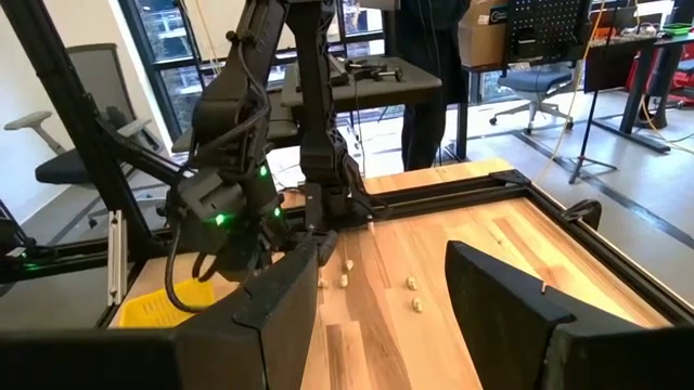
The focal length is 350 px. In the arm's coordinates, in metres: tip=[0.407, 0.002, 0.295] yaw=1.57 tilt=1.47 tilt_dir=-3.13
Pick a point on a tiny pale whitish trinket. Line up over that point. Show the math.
Tiny pale whitish trinket: at (418, 307)
Going straight down, the gripper lands: below the image
Offset right in the image ≈ 0.044 m
Offset up in the image ≈ 0.267 m
Image right, in the arm's axes = (cos(yaw), sin(yaw)) = (cos(1.57), sin(1.57)) = (0.001, 1.000)
Image up, in the arm's axes = (-sin(yaw), cos(yaw)) = (-1.000, 0.001)
Move = offset right * image right + offset up * image up = 0.044 * (0.001, 1.000) + 0.267 * (-1.000, 0.001) = (-0.267, 0.044) m
Target = tip + move = (0.407, 0.002) + (-0.267, 0.044) = (0.140, 0.046) m
Length of the move = sqrt((-0.267)^2 + 0.044^2) = 0.271 m
Lined up before moving (within 0.02 m)? 0.271 >= 0.02, so no
